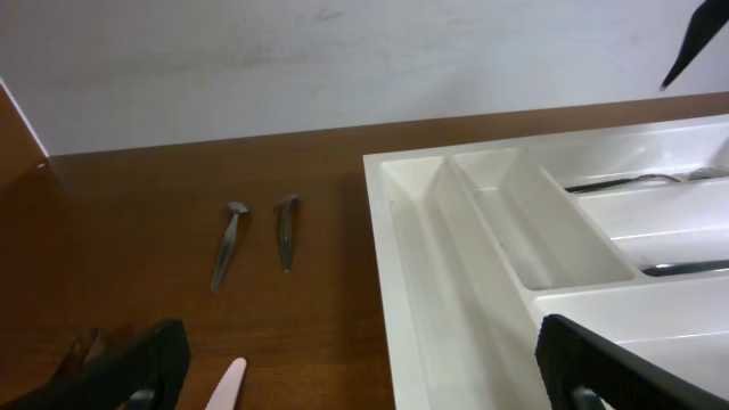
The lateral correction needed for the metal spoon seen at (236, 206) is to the left.
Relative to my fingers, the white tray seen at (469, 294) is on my right.
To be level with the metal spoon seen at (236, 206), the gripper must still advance 32.2cm.
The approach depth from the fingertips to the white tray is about 18.0cm.
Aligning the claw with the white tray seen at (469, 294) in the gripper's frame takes 9.0cm to the right and 13.5cm down.
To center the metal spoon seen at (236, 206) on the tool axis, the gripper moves 15.3cm to the left and 12.1cm down.
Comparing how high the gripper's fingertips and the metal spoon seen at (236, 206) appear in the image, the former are lower.
